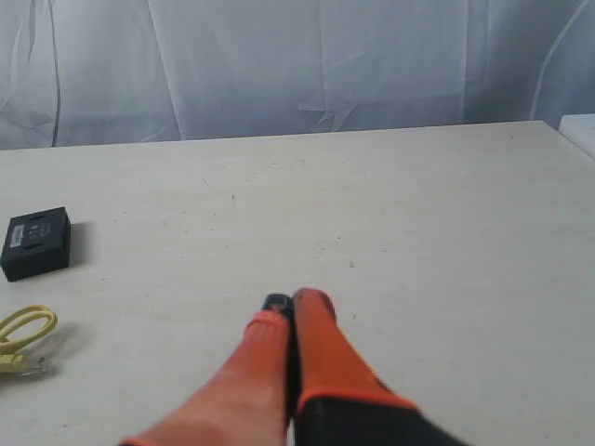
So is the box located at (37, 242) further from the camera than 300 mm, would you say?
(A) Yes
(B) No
(A)
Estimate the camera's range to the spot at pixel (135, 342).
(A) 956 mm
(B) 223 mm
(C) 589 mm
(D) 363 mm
(D)
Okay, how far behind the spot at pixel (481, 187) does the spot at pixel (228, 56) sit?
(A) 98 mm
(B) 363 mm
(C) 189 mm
(C)
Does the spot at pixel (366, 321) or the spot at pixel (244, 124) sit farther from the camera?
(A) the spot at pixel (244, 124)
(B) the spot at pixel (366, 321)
(A)
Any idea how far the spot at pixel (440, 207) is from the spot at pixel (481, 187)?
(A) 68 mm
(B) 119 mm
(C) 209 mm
(A)
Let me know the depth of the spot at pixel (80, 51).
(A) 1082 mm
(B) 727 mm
(B)
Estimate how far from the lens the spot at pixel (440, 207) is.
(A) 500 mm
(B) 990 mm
(A)
